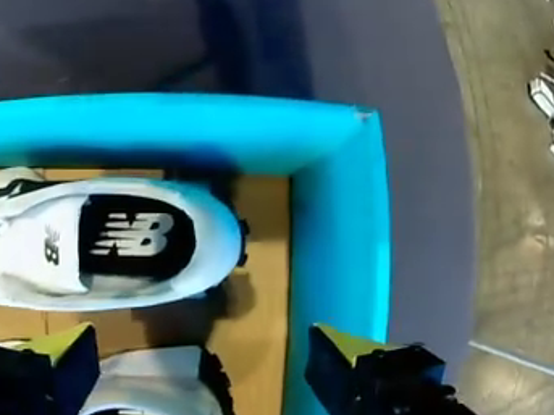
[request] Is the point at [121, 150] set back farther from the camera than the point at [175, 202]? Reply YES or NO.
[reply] YES
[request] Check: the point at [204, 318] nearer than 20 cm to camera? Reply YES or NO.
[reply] NO
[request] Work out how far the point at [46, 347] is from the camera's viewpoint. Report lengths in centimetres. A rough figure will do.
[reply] around 7 cm
